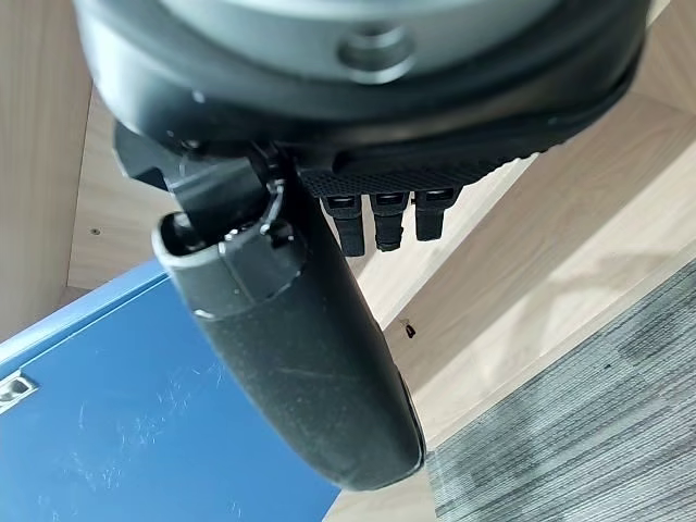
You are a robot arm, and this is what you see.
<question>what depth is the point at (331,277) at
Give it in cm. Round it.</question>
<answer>That's 7 centimetres.</answer>
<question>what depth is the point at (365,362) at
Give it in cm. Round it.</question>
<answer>That's 8 centimetres.</answer>
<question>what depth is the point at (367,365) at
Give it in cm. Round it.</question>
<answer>That's 8 centimetres.</answer>
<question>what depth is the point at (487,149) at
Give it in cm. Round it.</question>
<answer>That's 6 centimetres.</answer>
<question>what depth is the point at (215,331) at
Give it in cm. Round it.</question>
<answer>That's 7 centimetres.</answer>
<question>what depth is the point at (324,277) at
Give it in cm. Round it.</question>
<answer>That's 7 centimetres.</answer>
